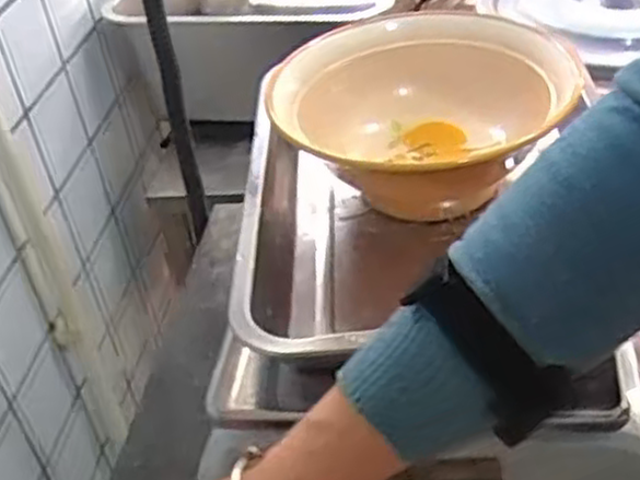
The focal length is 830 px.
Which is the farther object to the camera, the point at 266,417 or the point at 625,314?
the point at 266,417

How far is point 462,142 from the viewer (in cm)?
60.0

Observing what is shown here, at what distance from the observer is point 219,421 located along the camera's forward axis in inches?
18.96

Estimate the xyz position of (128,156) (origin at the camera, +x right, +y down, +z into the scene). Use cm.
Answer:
(-23.1, -10.2, 102.8)

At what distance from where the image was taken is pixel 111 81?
996 mm

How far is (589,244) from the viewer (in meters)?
0.321

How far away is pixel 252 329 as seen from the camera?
45.3cm

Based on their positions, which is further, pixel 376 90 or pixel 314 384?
pixel 376 90

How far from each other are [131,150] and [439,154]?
536 mm

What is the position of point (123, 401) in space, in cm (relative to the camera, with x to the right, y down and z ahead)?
(-23.0, 19.0, 102.3)

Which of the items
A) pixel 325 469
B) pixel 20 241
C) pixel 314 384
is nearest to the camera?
pixel 325 469

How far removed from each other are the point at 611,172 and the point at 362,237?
274mm

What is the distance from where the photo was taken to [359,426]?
1.192ft

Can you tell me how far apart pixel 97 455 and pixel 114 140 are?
0.362 m

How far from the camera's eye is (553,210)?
319 mm

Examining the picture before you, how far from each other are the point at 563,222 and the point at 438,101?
32.0cm

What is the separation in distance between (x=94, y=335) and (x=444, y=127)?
1.724ft

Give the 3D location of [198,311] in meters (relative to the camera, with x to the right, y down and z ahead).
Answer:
(-0.096, 0.056, 0.685)

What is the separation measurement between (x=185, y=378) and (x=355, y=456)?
30.6 cm

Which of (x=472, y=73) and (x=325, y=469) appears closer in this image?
(x=325, y=469)

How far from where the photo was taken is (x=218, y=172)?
0.959 metres

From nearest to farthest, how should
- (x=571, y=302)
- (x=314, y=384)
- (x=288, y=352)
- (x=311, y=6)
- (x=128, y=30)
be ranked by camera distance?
1. (x=571, y=302)
2. (x=288, y=352)
3. (x=314, y=384)
4. (x=128, y=30)
5. (x=311, y=6)

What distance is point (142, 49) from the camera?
0.983 meters
